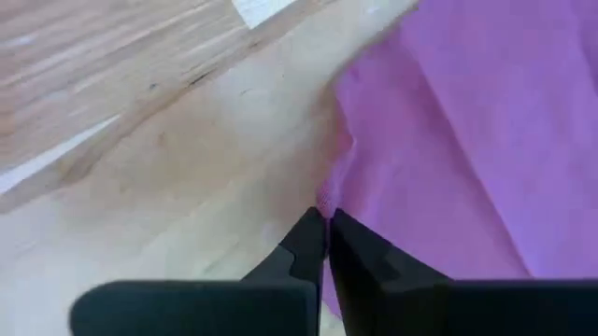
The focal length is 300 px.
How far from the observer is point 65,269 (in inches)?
4.42

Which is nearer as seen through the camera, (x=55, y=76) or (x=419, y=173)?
(x=55, y=76)

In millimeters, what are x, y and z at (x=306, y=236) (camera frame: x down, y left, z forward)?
(17, -1, 79)

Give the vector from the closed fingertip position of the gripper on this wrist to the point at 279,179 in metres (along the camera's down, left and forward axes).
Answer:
(-0.015, 0.020, 0.028)

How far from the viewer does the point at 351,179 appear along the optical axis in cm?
14.5

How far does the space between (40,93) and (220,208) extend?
0.074 m

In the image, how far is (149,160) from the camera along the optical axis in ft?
0.385

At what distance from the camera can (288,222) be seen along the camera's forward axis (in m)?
0.141

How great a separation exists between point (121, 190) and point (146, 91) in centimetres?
3.9

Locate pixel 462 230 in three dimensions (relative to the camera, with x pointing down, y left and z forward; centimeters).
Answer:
(3.3, -8.9, 16.6)

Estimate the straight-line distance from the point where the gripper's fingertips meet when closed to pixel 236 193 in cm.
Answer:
4.5

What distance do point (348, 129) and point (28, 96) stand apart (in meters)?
0.123

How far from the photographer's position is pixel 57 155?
0.107m

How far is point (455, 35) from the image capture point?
0.151m

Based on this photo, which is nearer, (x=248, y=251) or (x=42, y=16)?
(x=42, y=16)

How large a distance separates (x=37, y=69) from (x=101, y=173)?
0.039 m

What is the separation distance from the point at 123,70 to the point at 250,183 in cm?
6.5

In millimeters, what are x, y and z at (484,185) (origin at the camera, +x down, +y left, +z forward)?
(8, -101, 166)

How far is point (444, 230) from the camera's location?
0.163m

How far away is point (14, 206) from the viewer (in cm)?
10.4

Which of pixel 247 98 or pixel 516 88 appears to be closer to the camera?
pixel 247 98

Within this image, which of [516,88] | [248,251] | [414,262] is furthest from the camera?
[516,88]

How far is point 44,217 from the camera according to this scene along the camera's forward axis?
10.8cm

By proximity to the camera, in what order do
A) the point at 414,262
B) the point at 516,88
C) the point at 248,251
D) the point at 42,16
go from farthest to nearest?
the point at 516,88
the point at 248,251
the point at 42,16
the point at 414,262

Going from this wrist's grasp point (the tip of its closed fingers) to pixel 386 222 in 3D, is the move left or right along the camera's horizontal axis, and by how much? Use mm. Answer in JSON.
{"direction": "right", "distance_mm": 32}

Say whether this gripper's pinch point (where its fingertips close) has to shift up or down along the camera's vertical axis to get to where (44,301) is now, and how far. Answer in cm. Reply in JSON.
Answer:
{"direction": "down", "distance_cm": 3.0}
